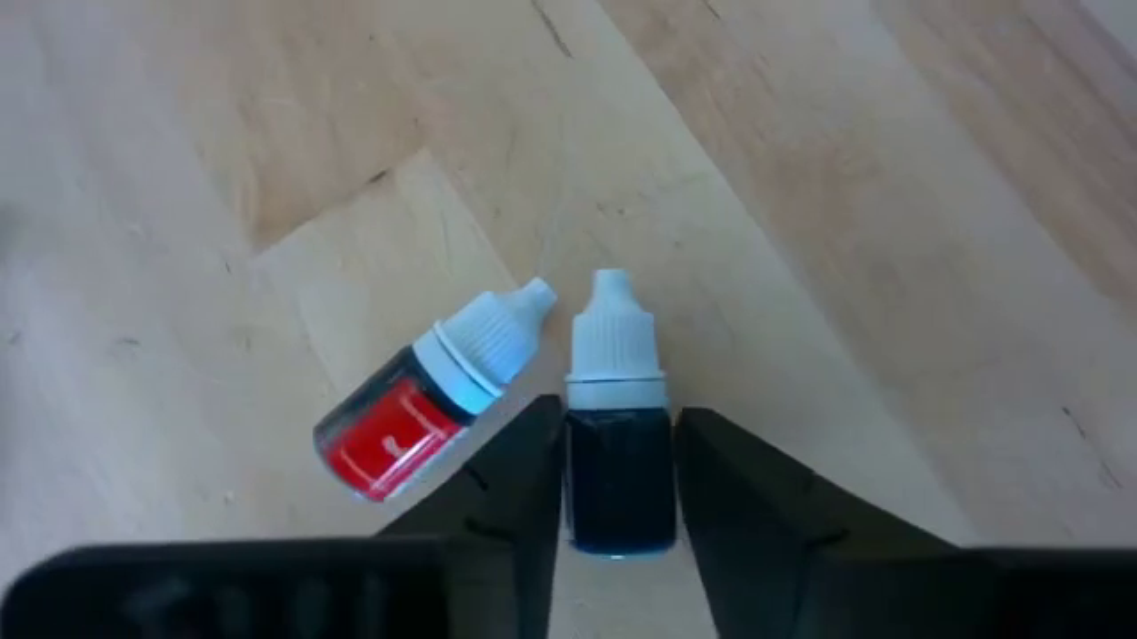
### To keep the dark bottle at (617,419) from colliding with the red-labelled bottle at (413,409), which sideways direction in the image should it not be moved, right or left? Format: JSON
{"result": "left"}

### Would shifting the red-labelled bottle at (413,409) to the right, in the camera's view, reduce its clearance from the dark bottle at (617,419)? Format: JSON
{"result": "yes"}

